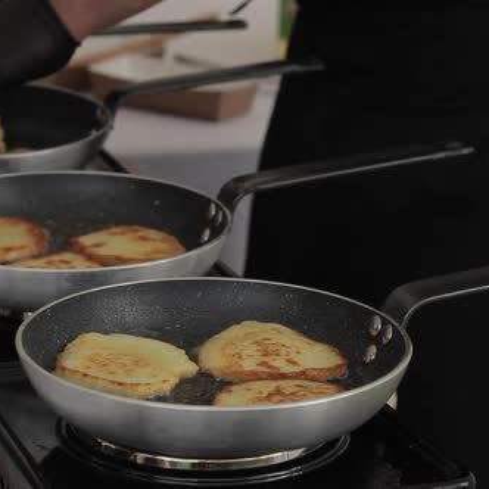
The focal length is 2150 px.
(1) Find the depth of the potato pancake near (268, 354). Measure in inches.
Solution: 60.2 in or so.
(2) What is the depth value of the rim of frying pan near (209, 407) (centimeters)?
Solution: It's about 136.9 cm away.
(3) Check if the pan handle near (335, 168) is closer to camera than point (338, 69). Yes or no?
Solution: yes
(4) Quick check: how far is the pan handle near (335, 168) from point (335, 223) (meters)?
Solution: approx 0.402 m
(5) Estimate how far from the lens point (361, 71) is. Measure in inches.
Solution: I'd estimate 84.0 in.
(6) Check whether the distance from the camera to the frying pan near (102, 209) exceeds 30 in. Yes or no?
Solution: yes
